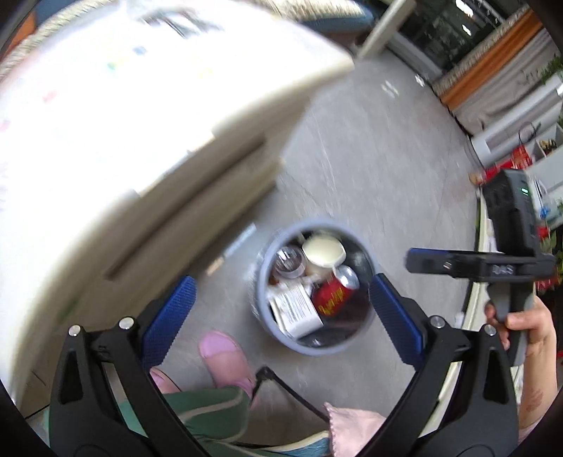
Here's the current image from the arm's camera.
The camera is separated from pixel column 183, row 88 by 14.5 centimeters.
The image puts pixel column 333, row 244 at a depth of 40.9 centimeters.
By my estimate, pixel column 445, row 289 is 78.6 centimeters from the camera.
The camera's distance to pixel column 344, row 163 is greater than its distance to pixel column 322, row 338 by 41.9 centimeters.
